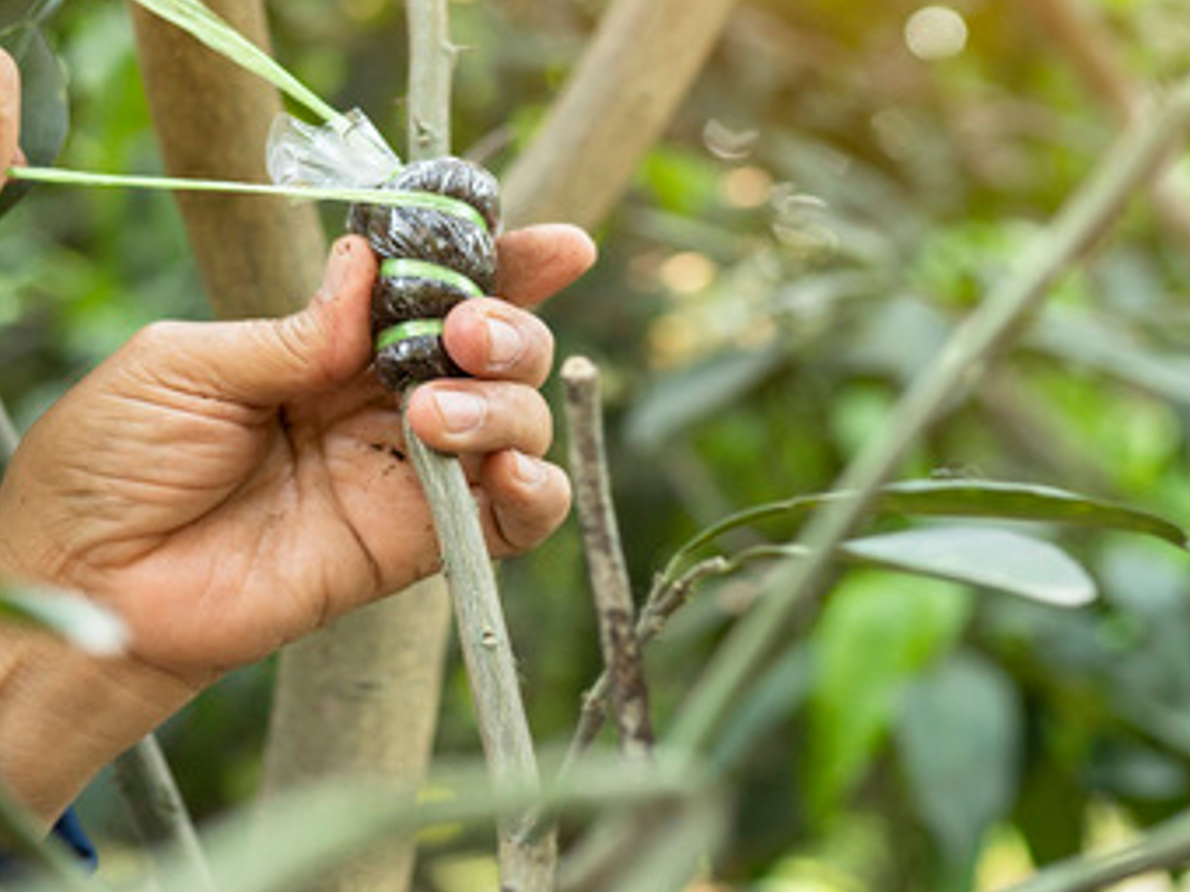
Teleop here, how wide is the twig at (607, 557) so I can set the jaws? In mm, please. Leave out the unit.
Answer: 8
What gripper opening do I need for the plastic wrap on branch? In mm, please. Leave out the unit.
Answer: 31
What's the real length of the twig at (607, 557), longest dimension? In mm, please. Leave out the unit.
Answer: 89
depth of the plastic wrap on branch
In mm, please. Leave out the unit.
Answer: 540
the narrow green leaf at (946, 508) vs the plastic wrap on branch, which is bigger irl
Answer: narrow green leaf
